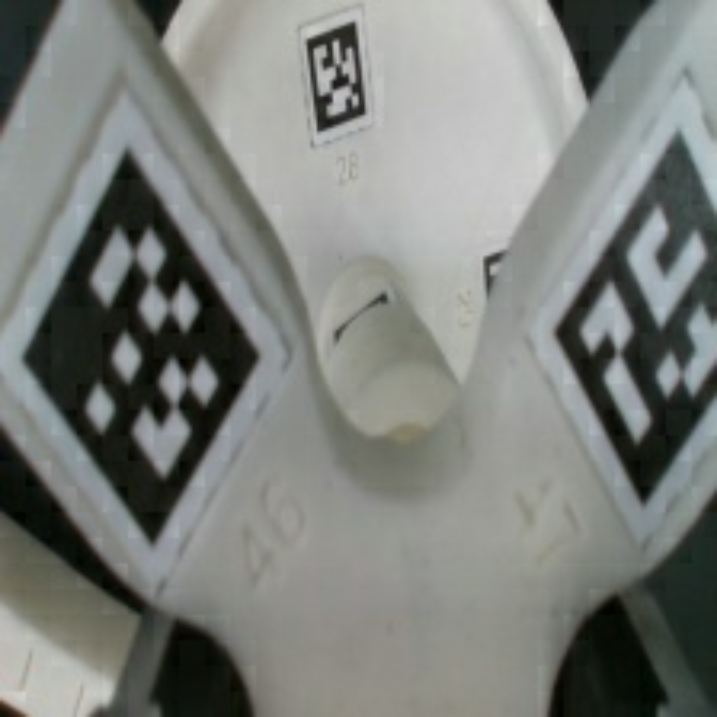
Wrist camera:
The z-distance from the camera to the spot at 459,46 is 201mm.
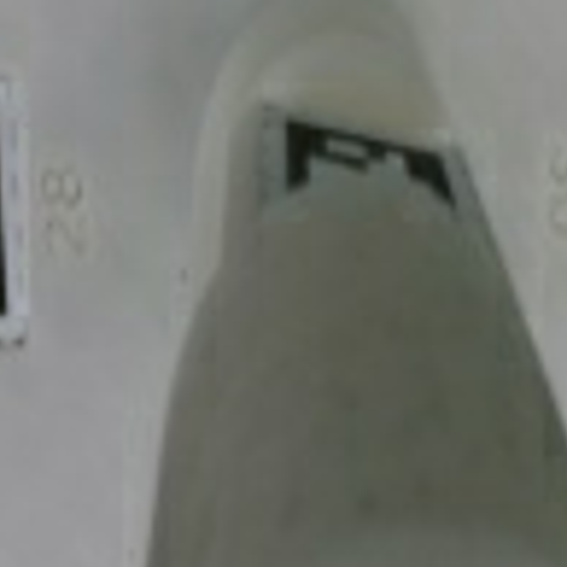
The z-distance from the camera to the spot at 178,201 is 155mm.
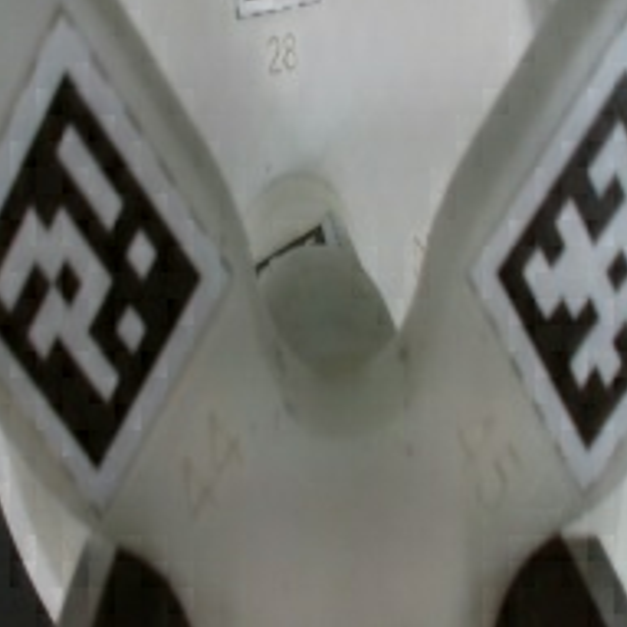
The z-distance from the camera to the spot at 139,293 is 60mm.
